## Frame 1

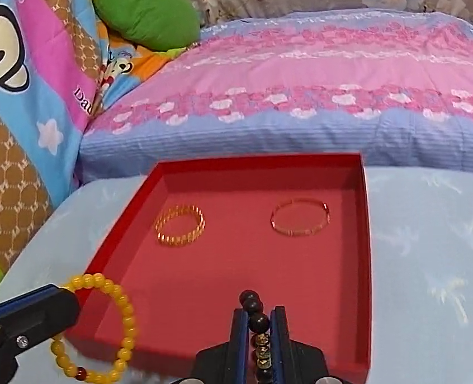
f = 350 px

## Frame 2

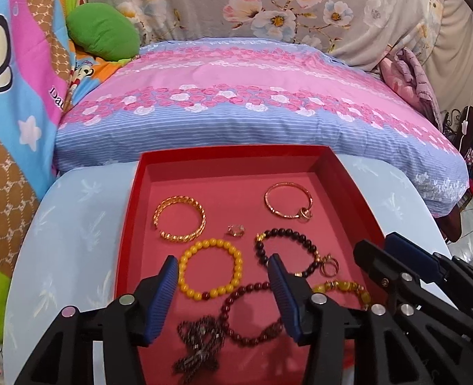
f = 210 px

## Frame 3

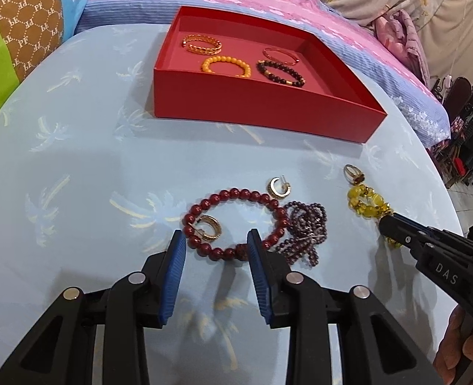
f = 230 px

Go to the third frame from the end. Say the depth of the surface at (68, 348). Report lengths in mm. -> 280 mm
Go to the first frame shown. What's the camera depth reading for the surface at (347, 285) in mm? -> 276 mm
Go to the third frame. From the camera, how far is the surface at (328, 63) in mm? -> 293 mm
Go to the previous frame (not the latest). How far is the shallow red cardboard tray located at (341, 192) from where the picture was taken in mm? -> 241 mm
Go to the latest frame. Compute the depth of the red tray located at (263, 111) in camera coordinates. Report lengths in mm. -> 188 mm
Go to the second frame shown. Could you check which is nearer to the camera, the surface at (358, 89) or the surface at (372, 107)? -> The surface at (372, 107)
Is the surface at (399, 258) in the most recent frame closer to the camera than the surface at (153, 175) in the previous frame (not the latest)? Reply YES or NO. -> YES
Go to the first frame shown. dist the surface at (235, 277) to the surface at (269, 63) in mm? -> 523 mm
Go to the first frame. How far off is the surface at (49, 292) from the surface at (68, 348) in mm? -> 185 mm
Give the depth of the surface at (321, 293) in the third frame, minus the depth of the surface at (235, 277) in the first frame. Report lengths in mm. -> -240 mm
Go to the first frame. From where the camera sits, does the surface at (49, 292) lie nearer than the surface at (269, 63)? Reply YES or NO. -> YES
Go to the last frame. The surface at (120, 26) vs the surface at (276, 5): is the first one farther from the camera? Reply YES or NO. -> NO
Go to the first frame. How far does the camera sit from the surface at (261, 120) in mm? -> 485 mm
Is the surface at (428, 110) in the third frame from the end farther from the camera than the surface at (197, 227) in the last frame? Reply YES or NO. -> YES
